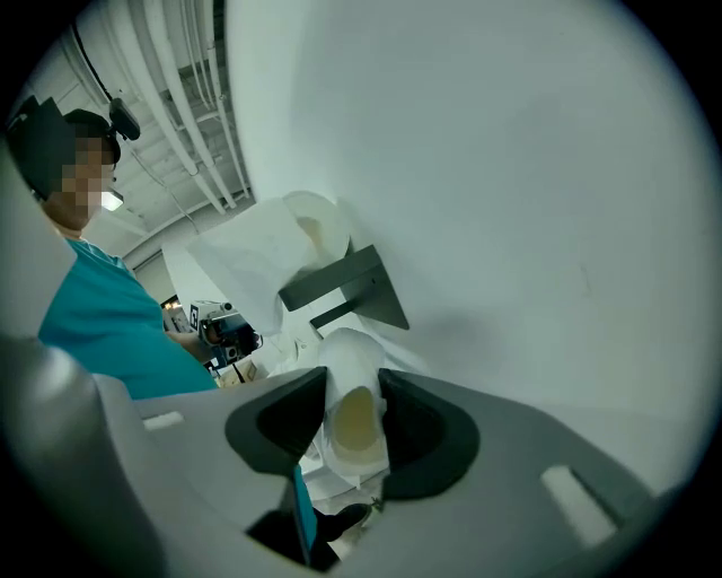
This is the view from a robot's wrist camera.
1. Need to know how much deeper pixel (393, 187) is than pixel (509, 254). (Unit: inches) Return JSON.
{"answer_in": 1.7}
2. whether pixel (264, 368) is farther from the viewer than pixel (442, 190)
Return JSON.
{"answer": true}
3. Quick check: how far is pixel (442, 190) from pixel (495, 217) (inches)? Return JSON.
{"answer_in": 1.3}
